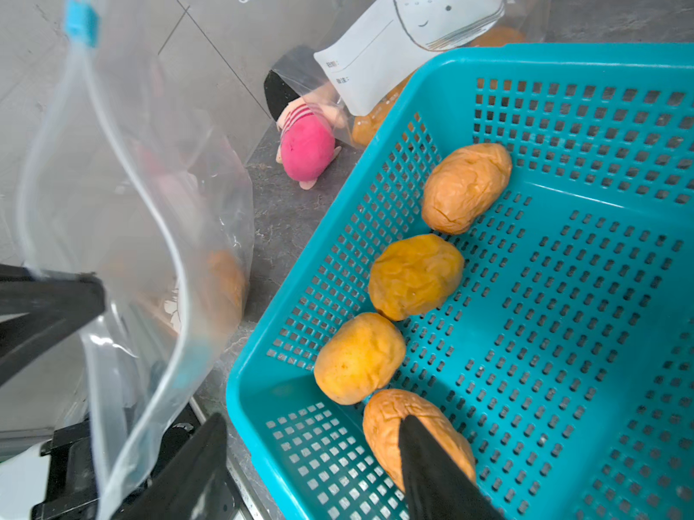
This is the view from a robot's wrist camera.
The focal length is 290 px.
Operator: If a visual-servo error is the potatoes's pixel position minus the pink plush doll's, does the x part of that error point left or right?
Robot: Right
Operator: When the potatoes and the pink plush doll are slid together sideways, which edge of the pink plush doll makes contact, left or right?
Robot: Right
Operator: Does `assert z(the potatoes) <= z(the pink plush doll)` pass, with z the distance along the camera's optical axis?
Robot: Yes
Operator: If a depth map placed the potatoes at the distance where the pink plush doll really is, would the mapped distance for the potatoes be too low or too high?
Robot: Too high
